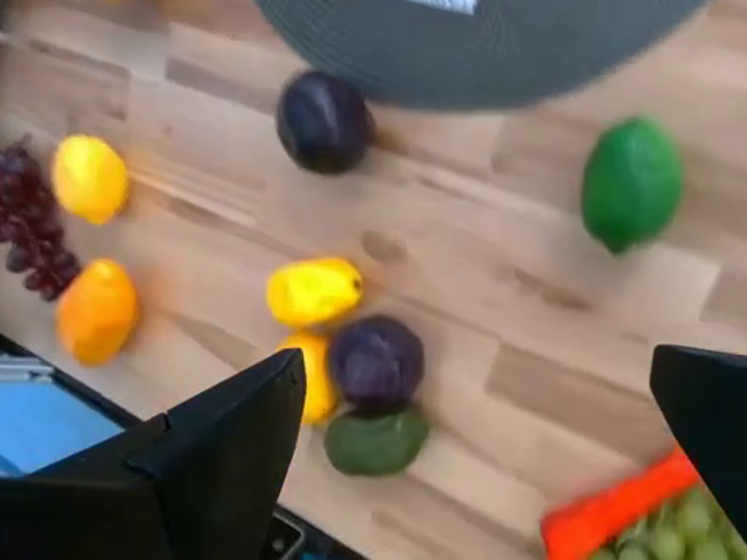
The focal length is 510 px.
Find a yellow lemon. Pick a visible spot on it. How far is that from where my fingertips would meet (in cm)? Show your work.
Where the fingertips would meet: at (484, 367), depth: about 10.9 cm
Yellow lemon: at (87, 168), depth: about 40.2 cm
Forward = object depth - fingertip depth = 40.2 - 10.9 = 29.3 cm
Right of the fingertips: about -28.9 cm
Down from the fingertips: about -10.9 cm
Total distance = sqrt(forward^2 + right^2 + down^2) = sqrt(29.3^2 + (-28.9)^2 + (-10.9)^2) = 42.6 cm
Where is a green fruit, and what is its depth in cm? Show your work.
Pixel: (634, 171)
Opposite edges: (632, 119), (632, 245)
Apparent size = 245 - 119 = 126 px
True size: about 6.1 cm
Distance = focal length * true size / apparent size = 510 * 6.1 / 126 = 24.7 cm
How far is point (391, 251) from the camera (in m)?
0.35
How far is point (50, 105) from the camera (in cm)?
45.8
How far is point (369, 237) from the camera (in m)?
0.36
